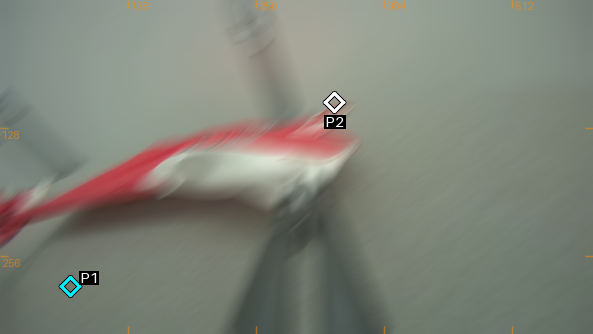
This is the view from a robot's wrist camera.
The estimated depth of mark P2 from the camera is 24.9 inches.
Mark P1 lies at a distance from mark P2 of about 24.0 inches.
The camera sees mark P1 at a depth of 8.8 inches.
